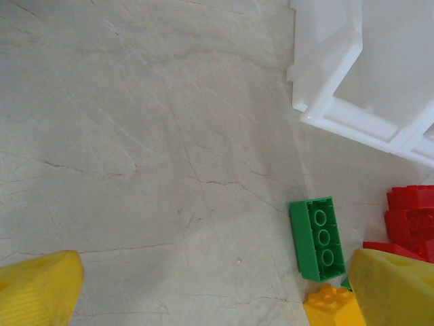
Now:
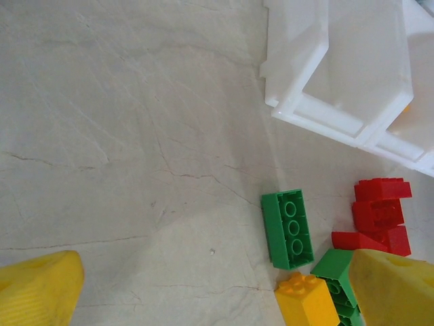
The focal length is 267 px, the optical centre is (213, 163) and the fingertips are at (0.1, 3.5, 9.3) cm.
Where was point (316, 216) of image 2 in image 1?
[346, 225]
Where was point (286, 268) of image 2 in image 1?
[316, 280]
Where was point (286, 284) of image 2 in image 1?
[316, 296]
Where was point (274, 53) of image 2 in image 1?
[302, 56]
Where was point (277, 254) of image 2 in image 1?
[305, 264]
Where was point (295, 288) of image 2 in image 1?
[326, 302]
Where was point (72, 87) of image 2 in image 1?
[102, 94]
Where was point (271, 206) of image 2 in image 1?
[300, 214]
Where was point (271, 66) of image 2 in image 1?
[299, 69]
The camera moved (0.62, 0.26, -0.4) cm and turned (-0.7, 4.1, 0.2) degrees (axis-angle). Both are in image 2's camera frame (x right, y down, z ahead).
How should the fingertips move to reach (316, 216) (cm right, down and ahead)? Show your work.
Match in image 1: (346, 225)
Lens distortion: small
Corrected for the turn = (346, 225) rotated by (0.7, -4.1, -0.2) degrees = (323, 219)
Shift in x = 323 − 316 = 7 px, too small to triangulate
Depth ≈ 27.5 cm
Right of the camera = (x − centre x) × depth ÷ focal length = (316 − 213) × 27.5 ÷ 267 = 10.6 cm
Down from the camera = (y − centre y) × depth ÷ focal length = (216 − 163) × 27.5 ÷ 267 = 5.5 cm
Offset = (right, down, depth) − fingertips = (10.6, 5.5, 27.5) − (0.1, 3.5, 9.3) = (10.5, 2.0, 18.2) cm
Between the fingers? no
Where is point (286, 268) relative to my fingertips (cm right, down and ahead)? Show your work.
Match in image 1: (316, 280)
Lens distortion: small
Corrected for the turn = (316, 280) rotated by (0.7, -4.1, -0.2) degrees = (295, 273)
Shift in x = 295 − 286 = 9 px, too small to triangulate
Depth ≈ 21.6 cm
Right of the camera = (x − centre x) × depth ÷ focal length = (286 − 213) × 21.6 ÷ 267 = 5.9 cm
Down from the camera = (y − centre y) × depth ÷ focal length = (268 − 163) × 21.6 ÷ 267 = 8.5 cm
Offset = (right, down, depth) − fingertips = (5.9, 8.5, 21.6) − (0.1, 3.5, 9.3) = (5.8, 5.0, 12.3) cm
Between the fingers? no
